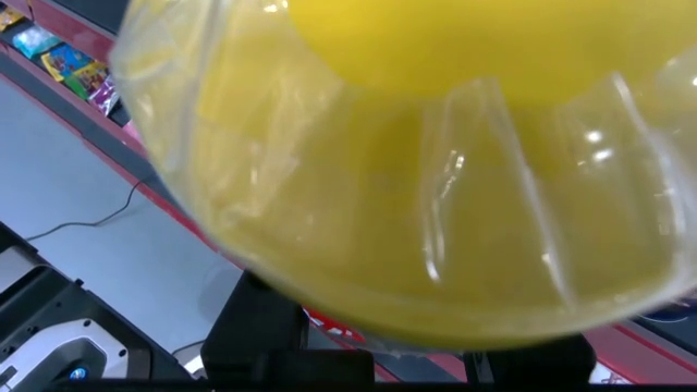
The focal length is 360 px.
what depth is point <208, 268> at roughly 123.7 centimetres
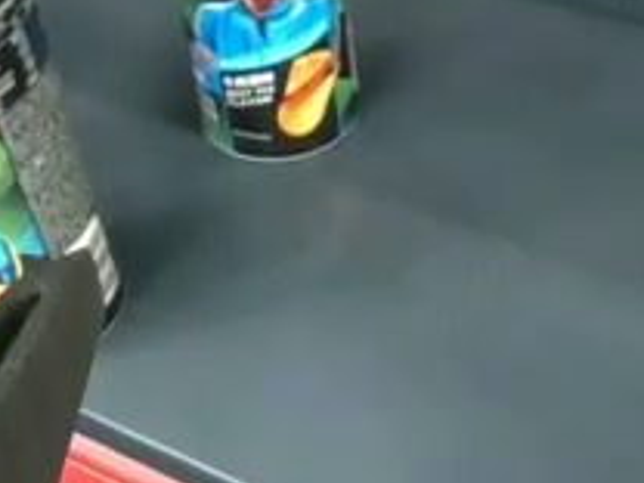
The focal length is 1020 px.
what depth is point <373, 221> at roughly 38.7 centimetres
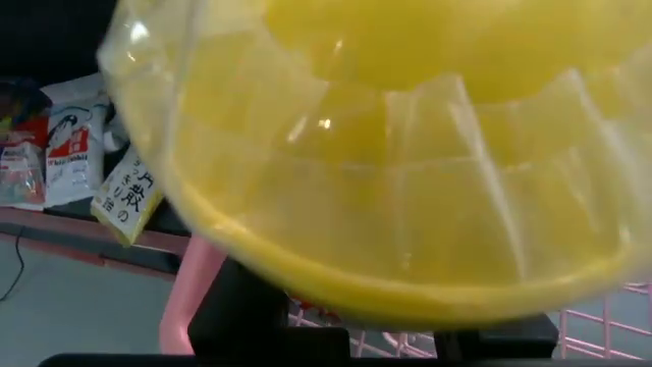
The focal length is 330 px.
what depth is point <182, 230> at roughly 45.8 centimetres
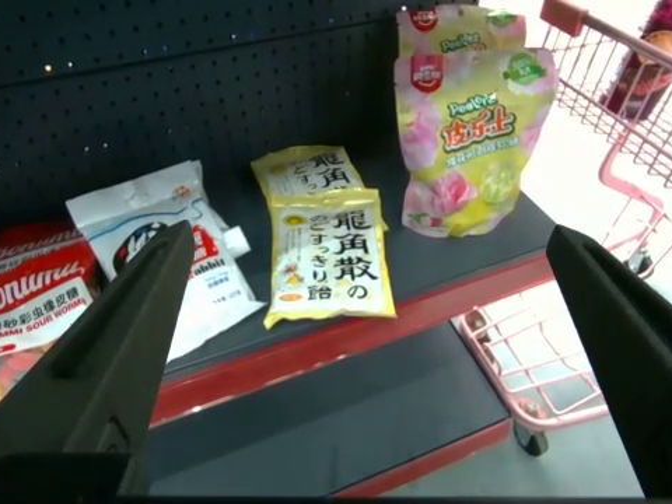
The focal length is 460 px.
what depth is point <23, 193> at roughly 54.9 centimetres
